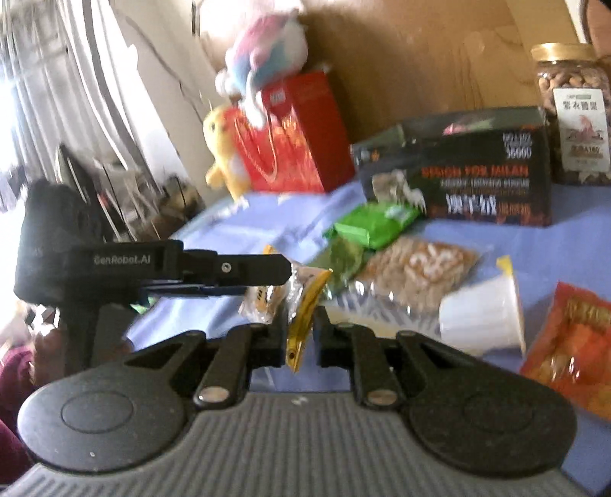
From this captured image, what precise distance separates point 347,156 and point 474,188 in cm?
29.3

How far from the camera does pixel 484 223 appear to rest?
0.210m

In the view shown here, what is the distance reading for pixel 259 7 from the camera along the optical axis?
0.420 m

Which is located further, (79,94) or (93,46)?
(79,94)

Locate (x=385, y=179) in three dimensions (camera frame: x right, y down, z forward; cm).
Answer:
(8.9, -6.6, 27.3)

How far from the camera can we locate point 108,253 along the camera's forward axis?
12.0 cm

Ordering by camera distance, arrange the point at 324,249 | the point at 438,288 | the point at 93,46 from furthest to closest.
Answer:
the point at 93,46 → the point at 324,249 → the point at 438,288

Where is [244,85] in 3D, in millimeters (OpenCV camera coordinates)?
(-84, -254, 399)

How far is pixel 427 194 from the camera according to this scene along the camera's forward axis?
244mm

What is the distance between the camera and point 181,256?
129mm

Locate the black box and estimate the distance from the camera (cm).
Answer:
(469,179), 20.3 cm

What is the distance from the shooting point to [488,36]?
22.9cm

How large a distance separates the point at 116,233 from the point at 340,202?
0.713 meters

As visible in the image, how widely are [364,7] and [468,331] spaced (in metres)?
0.449

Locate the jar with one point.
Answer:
(572,114)

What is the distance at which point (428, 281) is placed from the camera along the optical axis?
6.87 inches

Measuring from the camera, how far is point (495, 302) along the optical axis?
106 millimetres

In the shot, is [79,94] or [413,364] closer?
[413,364]

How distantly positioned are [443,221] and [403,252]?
0.066 meters
